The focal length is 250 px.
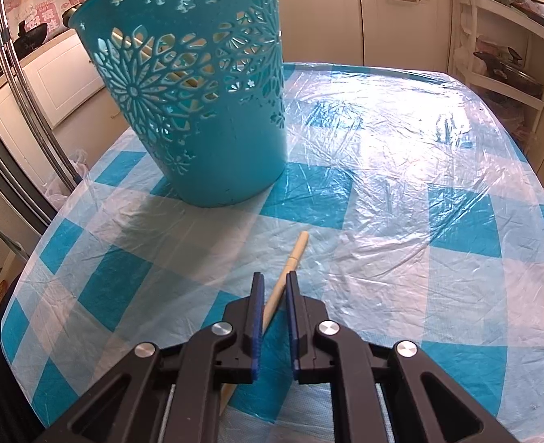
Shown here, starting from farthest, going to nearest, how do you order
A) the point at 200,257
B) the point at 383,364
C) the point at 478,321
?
the point at 200,257, the point at 478,321, the point at 383,364

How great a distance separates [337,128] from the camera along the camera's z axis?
8.29 inches

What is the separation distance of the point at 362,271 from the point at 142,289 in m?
0.134

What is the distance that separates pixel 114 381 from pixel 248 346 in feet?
0.149

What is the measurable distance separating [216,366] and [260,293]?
0.043 m

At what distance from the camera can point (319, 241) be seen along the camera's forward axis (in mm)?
142

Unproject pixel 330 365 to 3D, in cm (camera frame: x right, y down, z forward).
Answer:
(1.8, 4.4, 6.6)

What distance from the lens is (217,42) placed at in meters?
0.088

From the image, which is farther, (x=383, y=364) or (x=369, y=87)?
(x=369, y=87)

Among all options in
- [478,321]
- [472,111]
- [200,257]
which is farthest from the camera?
[472,111]

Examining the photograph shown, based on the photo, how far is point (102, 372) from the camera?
0.345 feet

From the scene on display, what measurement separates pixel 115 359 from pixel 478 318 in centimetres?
20.6

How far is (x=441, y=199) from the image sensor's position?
0.465ft

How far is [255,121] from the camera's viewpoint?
0.134m

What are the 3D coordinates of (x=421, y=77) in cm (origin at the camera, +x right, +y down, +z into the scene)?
(20.5, -19.7, 25.5)

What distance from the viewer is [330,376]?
0.066 meters

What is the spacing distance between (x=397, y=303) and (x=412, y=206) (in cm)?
6.8

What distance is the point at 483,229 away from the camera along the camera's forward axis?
0.119 metres

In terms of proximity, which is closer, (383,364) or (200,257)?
(383,364)

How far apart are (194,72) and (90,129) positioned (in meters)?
1.185

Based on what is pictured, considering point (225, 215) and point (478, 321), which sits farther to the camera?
point (225, 215)

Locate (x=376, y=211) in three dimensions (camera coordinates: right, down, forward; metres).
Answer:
(0.066, -0.006, 0.147)

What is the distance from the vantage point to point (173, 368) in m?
0.065
